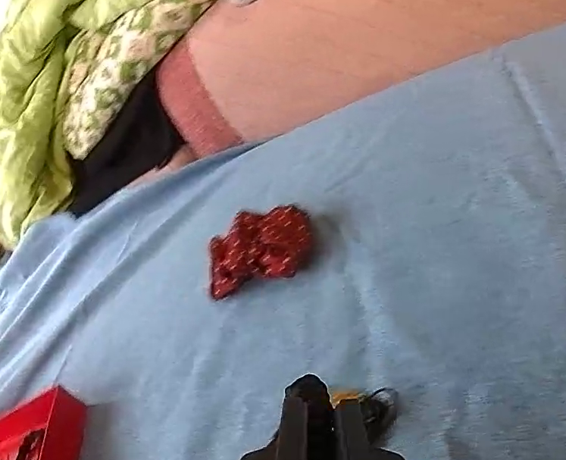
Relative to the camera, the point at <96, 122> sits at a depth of 66.2 cm.
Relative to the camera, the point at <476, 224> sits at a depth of 27.1 cm.
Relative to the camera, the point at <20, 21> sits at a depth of 60.8 cm.
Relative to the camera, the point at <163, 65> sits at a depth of 61.0 cm.
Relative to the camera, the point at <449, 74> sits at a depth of 43.6 cm.
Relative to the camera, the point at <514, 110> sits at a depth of 33.2 cm.
